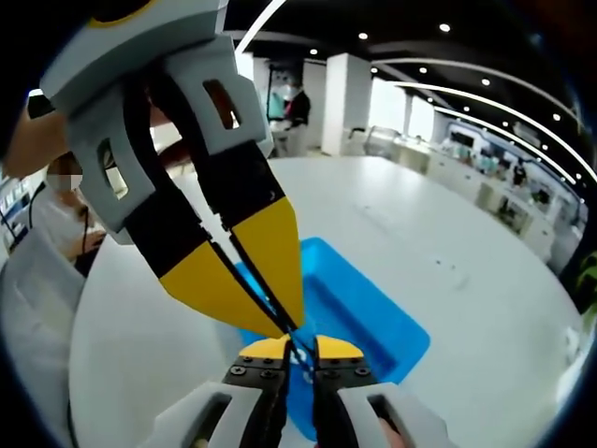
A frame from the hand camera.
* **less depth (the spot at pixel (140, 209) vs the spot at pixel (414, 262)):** spot at pixel (140, 209)
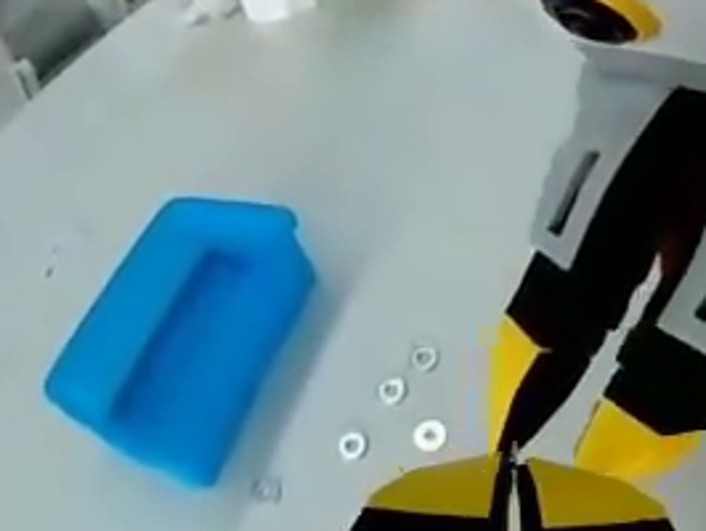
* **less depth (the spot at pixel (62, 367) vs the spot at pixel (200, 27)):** spot at pixel (62, 367)
